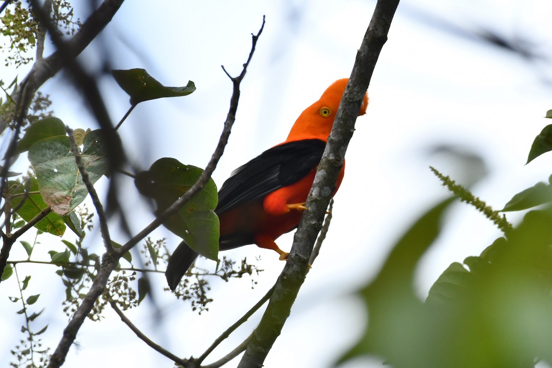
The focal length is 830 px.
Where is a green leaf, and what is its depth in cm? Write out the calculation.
Position in the image: (193, 212)
Endpoints: (154, 162), (217, 254)
Size in the image = √((217 - 154)² + (254 - 162)²) = 112 px
True size ≈ 10.6 cm
Depth = focal length × true size / size in the image = 830 × 10.6 / 112 = 78.6 cm
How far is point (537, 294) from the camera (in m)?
0.46
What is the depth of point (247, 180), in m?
1.13
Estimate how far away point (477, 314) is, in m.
0.47
